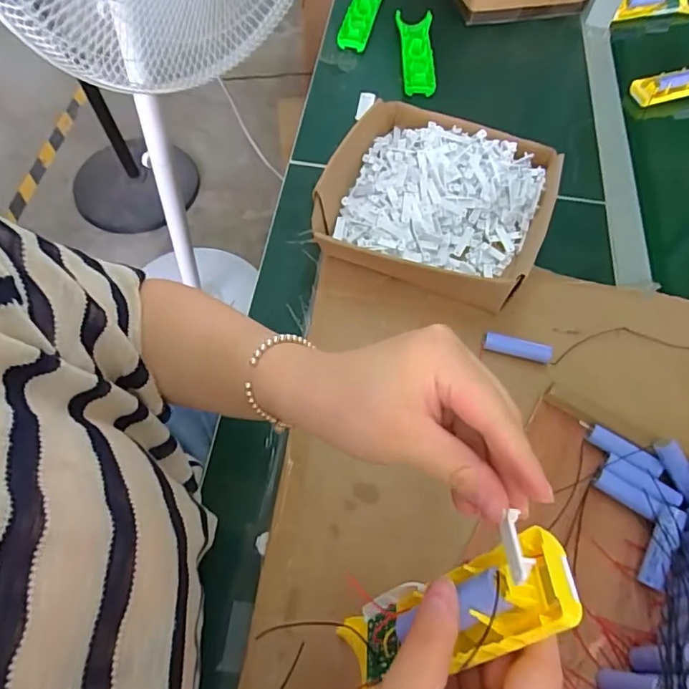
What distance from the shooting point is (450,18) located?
773mm

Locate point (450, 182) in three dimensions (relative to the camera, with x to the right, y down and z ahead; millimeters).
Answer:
(120, -184, 571)

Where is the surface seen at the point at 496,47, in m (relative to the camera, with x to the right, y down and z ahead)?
(0.237, -0.462, 0.783)

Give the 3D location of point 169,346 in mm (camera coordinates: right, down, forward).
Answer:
(-122, 1, 350)

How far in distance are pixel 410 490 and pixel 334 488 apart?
6.7cm

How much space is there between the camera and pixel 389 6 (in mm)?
791

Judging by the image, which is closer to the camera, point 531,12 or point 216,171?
point 531,12

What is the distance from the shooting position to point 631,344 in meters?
0.526

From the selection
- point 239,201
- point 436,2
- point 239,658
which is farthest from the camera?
point 239,201

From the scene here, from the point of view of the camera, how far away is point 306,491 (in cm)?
44.5

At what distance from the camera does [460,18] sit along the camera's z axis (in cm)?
78.0

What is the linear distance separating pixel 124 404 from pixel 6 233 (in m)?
0.120

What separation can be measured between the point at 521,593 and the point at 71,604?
194 mm

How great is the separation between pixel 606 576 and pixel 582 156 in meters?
0.561

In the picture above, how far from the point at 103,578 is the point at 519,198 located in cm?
52.8

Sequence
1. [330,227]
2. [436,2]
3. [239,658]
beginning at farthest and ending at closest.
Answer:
1. [436,2]
2. [330,227]
3. [239,658]

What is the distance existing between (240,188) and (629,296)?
1331 millimetres

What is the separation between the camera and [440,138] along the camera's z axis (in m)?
0.586

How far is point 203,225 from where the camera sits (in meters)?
1.509

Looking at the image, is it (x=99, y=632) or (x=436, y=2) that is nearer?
(x=99, y=632)

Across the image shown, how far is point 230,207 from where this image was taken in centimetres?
152.7

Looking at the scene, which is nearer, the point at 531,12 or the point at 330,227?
the point at 330,227

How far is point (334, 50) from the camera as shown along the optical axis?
2.449ft
